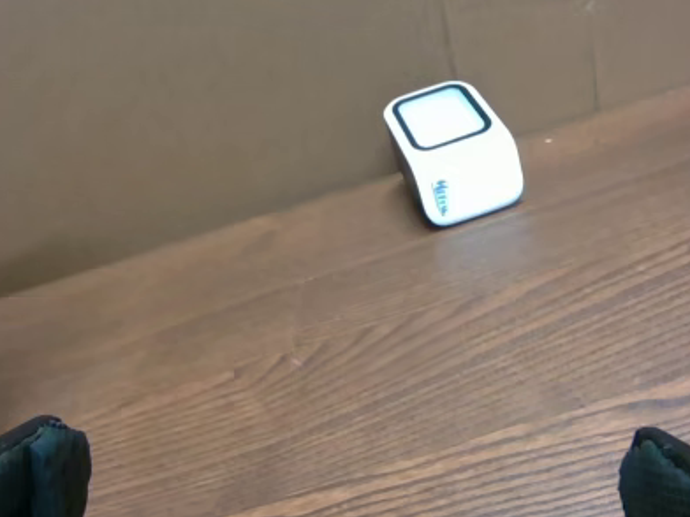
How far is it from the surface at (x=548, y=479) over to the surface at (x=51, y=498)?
Around 9.4 inches

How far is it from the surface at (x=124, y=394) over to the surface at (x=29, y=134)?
Around 13.3 inches

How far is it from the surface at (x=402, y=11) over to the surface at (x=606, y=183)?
Around 10.1 inches

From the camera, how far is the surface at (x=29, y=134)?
Around 23.6 inches

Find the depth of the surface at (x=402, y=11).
Around 22.0 inches

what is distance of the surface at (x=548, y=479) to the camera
Around 10.6 inches

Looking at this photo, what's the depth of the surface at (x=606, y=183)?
Around 19.0 inches

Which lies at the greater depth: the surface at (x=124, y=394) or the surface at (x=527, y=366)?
The surface at (x=124, y=394)

